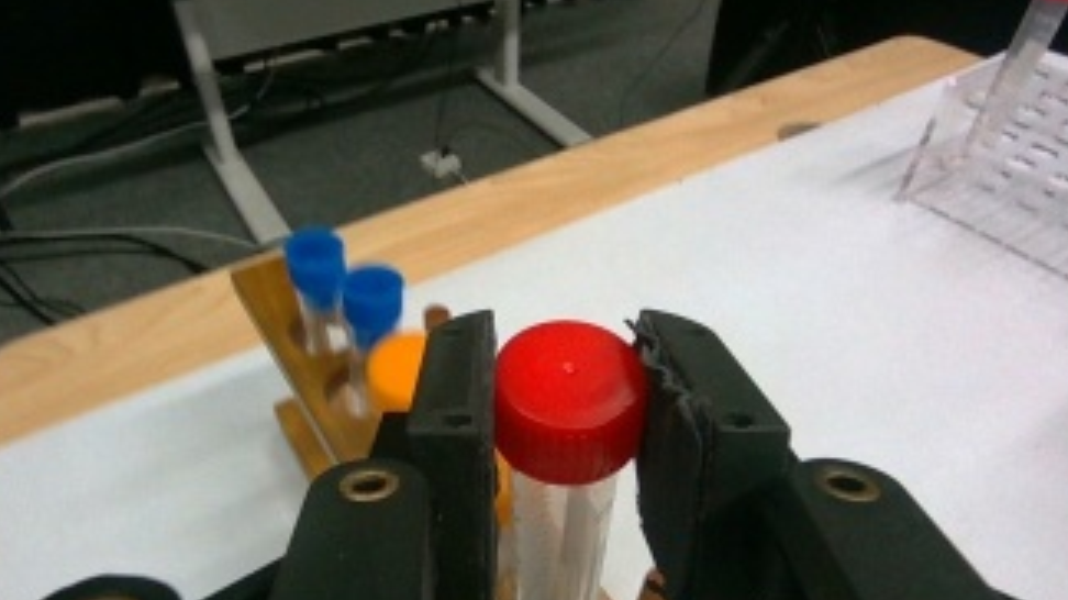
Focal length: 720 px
So how far away from us is the red screw cap near column 568, row 374 in this picture?
Around 0.093 meters.
the blue cap near column 314, row 262 how wide
Around 0.016 meters.
